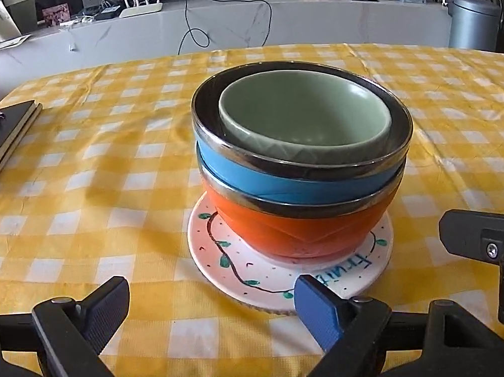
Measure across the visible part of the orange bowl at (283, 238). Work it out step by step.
Actual size ≈ 8.9 cm
Opposite edges: (220, 216), (378, 220)
Size in the image = sqrt((378 - 220)^2 + (220 - 216)^2) = 158 px
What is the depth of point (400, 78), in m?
0.491
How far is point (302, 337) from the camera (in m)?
0.211
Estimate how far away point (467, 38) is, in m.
1.305
